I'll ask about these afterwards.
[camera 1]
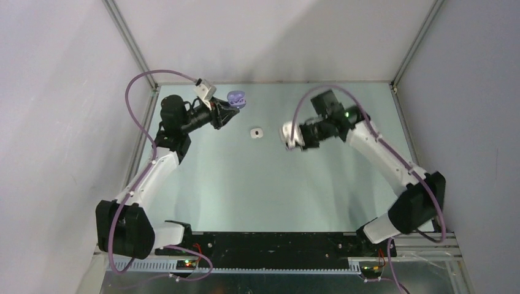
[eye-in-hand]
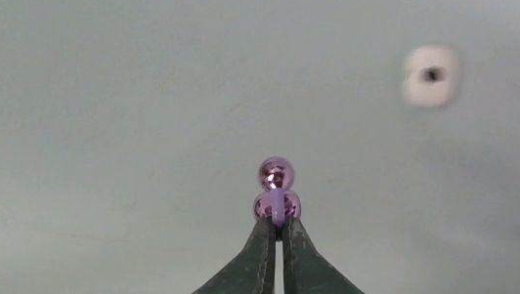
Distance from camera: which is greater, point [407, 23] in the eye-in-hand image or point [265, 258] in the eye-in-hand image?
Point [407, 23] in the eye-in-hand image.
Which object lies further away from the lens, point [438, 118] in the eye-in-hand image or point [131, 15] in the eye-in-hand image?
Point [438, 118] in the eye-in-hand image.
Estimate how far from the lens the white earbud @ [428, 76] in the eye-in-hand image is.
~36.9 centimetres.
